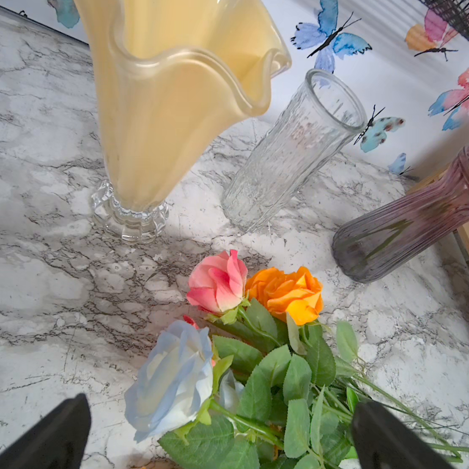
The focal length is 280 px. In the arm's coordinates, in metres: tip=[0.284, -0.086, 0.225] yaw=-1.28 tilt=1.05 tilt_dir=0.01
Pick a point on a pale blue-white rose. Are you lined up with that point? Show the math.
Pale blue-white rose: at (172, 387)
Spot straight below the gripper: (146, 420)
Error right in the picture ≈ 0.012 m
Error up in the picture ≈ 0.017 m
Picture right, in the arm's axes = (cos(yaw), sin(yaw)) = (cos(-1.28), sin(-1.28)) = (0.287, -0.958)
Picture up, in the arm's axes = (-sin(yaw), cos(yaw)) = (0.958, 0.287)
Move = error right × picture right + error up × picture up = 0.012 × (0.287, -0.958) + 0.017 × (0.958, 0.287) = (0.020, -0.007) m
New position = tip + move = (0.284, -0.086) + (0.020, -0.007) = (0.304, -0.093) m
Length of the move = √(0.020² + (-0.007)²) = 0.021 m
Lined up (within 0.02 m)? 0.021 ≥ 0.02, so no
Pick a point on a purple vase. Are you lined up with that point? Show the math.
Purple vase: at (378, 241)
Spot straight below the gripper: (146, 420)
Error right in the picture ≈ 0.312 m
Error up in the picture ≈ 0.215 m
Picture right, in the arm's axes = (cos(yaw), sin(yaw)) = (cos(-1.28), sin(-1.28)) = (0.287, -0.958)
Picture up, in the arm's axes = (-sin(yaw), cos(yaw)) = (0.958, 0.287)
Move = error right × picture right + error up × picture up = 0.312 × (0.287, -0.958) + 0.215 × (0.958, 0.287) = (0.296, -0.237) m
New position = tip + move = (0.284, -0.086) + (0.296, -0.237) = (0.580, -0.323) m
Length of the move = √(0.296² + (-0.237)²) = 0.379 m
Lined up (within 0.02 m)? 0.379 ≥ 0.02, so no
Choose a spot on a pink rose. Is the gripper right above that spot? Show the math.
Pink rose: at (217, 280)
Spot straight below the gripper: (146, 420)
Error right in the picture ≈ 0.055 m
Error up in the picture ≈ 0.106 m
Picture right, in the arm's axes = (cos(yaw), sin(yaw)) = (cos(-1.28), sin(-1.28)) = (0.287, -0.958)
Picture up, in the arm's axes = (-sin(yaw), cos(yaw)) = (0.958, 0.287)
Move = error right × picture right + error up × picture up = 0.055 × (0.287, -0.958) + 0.106 × (0.958, 0.287) = (0.117, -0.022) m
New position = tip + move = (0.284, -0.086) + (0.117, -0.022) = (0.401, -0.108) m
Length of the move = √(0.117² + (-0.022)²) = 0.119 m
Lined up (within 0.02 m)? 0.119 ≥ 0.02, so no
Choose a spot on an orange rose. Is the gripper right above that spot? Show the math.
Orange rose: at (288, 294)
Spot straight below the gripper: (146, 420)
Error right in the picture ≈ 0.131 m
Error up in the picture ≈ 0.105 m
Picture right, in the arm's axes = (cos(yaw), sin(yaw)) = (cos(-1.28), sin(-1.28)) = (0.287, -0.958)
Picture up, in the arm's axes = (-sin(yaw), cos(yaw)) = (0.958, 0.287)
Move = error right × picture right + error up × picture up = 0.131 × (0.287, -0.958) + 0.105 × (0.958, 0.287) = (0.138, -0.095) m
New position = tip + move = (0.284, -0.086) + (0.138, -0.095) = (0.422, -0.181) m
Length of the move = √(0.138² + (-0.095)²) = 0.168 m
Lined up (within 0.02 m)? 0.168 ≥ 0.02, so no
